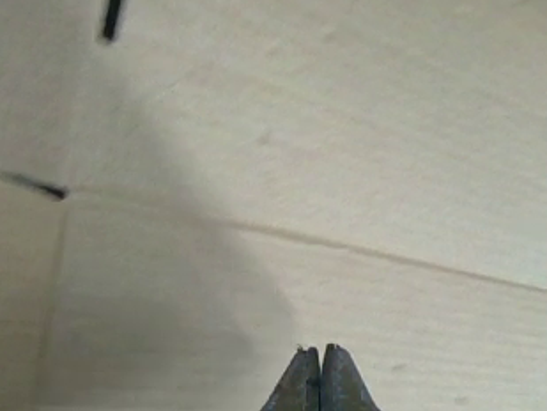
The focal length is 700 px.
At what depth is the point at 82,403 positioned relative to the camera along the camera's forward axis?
5.91 inches

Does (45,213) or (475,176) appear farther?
(475,176)

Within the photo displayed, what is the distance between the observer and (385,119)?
0.189m

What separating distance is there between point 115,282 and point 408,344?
87mm

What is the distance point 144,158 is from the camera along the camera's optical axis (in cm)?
15.6

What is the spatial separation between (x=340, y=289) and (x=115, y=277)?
60 millimetres

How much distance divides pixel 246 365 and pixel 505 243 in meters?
0.096

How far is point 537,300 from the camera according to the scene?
223mm

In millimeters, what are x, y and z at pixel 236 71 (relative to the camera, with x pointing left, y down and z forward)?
(8, -31, 167)

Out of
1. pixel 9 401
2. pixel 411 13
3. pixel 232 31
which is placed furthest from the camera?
pixel 411 13

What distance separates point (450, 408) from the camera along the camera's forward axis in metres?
0.204

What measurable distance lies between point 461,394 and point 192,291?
0.316 ft

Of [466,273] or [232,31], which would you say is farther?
[466,273]

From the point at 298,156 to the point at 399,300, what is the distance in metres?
0.052

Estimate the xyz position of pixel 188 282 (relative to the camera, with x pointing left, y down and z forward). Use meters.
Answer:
(0.019, 0.018, 0.162)

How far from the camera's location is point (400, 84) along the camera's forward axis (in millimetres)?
191

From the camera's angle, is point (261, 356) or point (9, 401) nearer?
point (9, 401)

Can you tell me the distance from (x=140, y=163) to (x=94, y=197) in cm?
1.3

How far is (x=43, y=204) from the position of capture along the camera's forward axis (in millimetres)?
146

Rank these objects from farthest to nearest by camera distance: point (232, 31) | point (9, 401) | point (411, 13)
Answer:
point (411, 13) > point (232, 31) > point (9, 401)

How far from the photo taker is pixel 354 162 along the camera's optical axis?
7.28 inches

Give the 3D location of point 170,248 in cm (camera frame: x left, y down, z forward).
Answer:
(2.3, 1.0, 16.0)

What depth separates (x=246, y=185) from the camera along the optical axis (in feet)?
0.554
